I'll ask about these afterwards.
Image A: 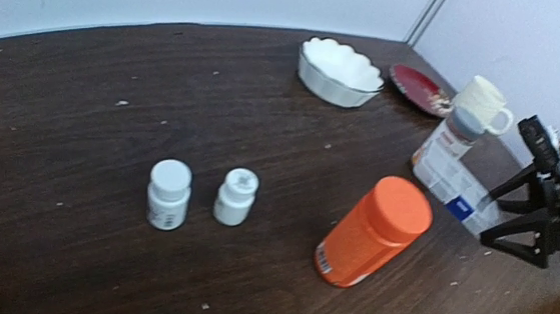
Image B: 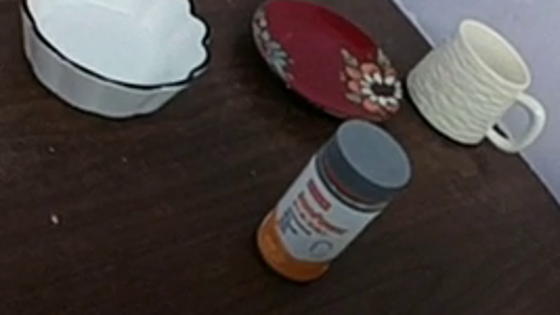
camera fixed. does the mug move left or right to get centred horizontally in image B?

left

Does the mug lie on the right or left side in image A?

right

